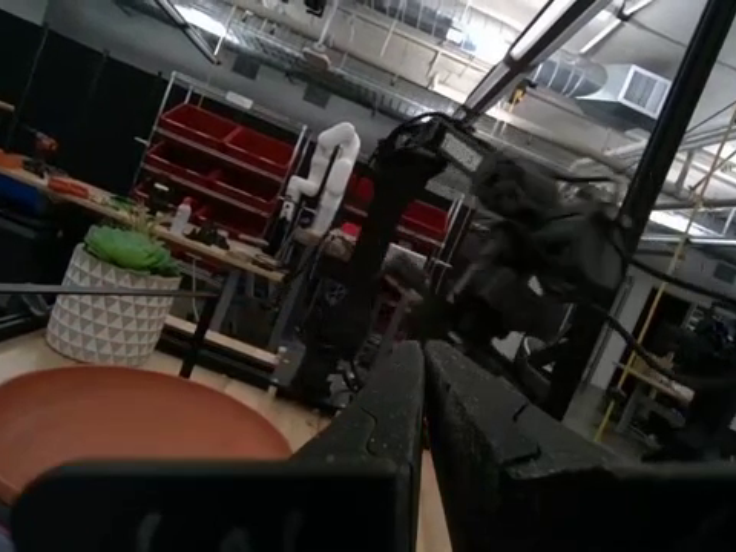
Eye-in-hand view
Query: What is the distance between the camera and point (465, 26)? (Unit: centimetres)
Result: approximately 348.3 centimetres
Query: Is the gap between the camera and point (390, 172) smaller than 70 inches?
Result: yes
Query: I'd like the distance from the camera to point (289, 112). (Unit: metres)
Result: approximately 4.497 metres
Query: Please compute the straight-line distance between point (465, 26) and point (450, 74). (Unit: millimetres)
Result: approximately 748 millimetres
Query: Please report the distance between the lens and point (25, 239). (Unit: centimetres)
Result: approximately 251.9 centimetres
